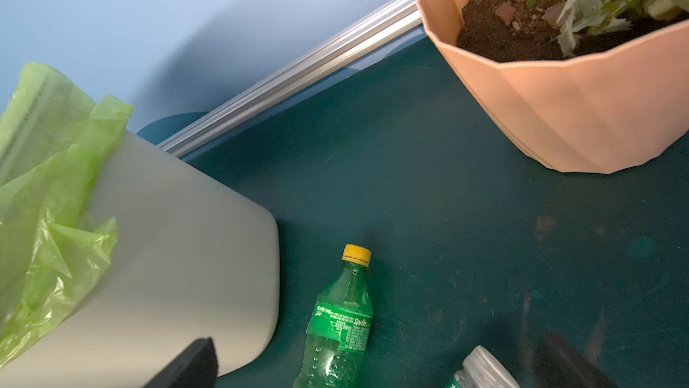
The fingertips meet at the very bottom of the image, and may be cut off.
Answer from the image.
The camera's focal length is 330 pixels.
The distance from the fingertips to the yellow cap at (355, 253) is 26.1 cm.
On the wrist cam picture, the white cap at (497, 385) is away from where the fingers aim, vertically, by 15.6 cm down.
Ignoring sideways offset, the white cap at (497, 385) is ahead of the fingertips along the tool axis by 8.4 cm.
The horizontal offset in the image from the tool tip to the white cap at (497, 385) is 10.0 cm to the right.
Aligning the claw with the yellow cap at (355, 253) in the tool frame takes 0.6 cm to the left and 15.0 cm down.
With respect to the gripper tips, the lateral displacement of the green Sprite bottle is 1.9 cm to the left.
